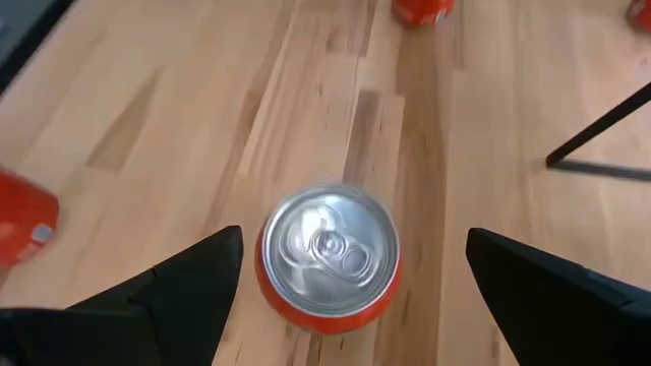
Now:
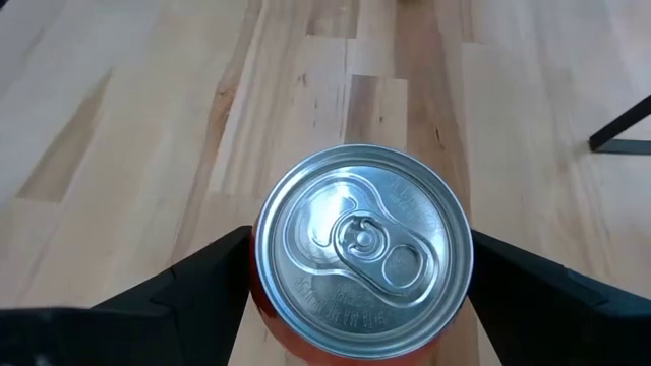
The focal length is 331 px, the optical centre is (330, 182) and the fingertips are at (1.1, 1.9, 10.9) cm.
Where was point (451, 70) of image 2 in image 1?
[441, 92]
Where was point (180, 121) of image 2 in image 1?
[217, 114]
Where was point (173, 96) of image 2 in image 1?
[212, 92]
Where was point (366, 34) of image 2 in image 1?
[375, 55]
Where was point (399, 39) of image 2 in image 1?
[401, 62]
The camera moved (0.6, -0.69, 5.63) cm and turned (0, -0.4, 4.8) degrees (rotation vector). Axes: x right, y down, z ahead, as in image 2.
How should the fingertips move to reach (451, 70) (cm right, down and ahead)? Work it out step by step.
Same point in image 1: (441, 92)
Lens distortion: small
Without the rotation = (441, 92) rotated by (0, 0.4, -4.8) degrees = (436, 83)
Parallax in x = 436 - 451 = -15 px
Pixels from centre = 436 - 330 = 106 px
Depth = (focal length * move right - pixels from centre * move ahead) / parallax = (331 * 0.6 - 106 * 5.63) / (-15) = (198.6 - 596.78) / (-15) = -398.18 / (-15) = 26.5 cm
Right of the camera = (x - centre x) * depth / focal length = (451 - 330) * 26.5 / 331 = 9.7 cm
Down from the camera = (y - centre y) * depth / focal length = (70 - 182) * 26.5 / 331 = -9.0 cm
From the fingertips = (right, down, depth) - fingertips = (9.7, -9.0, 26.5) - (1.1, 1.9, 10.9) = (8.6, -10.9, 15.6) cm
Between the fingers? no
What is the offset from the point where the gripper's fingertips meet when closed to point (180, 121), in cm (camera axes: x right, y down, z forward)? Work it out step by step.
Same point in image 1: (217, 114)
Lens distortion: small
Without the rotation = (217, 114) rotated by (0, 0.4, -4.8) degrees = (214, 124)
Parallax in x = 214 - 180 = 34 px
Pixels from centre = 214 - 330 = -116 px
Depth = (focal length * move right - pixels from centre * move ahead) / parallax = (331 * 0.6 - (-116) * 5.63) / 34 = (198.6 - (-653.08)) / 34 = 851.68 / 34 = 25.0 cm
Right of the camera = (x - centre x) * depth / focal length = (180 - 330) * 25.0 / 331 = -11.3 cm
Down from the camera = (y - centre y) * depth / focal length = (121 - 182) * 25.0 / 331 = -4.6 cm
From the fingertips = (right, down, depth) - fingertips = (-11.3, -4.6, 25.0) - (1.1, 1.9, 10.9) = (-12.4, -6.5, 14.1) cm
Between the fingers? no
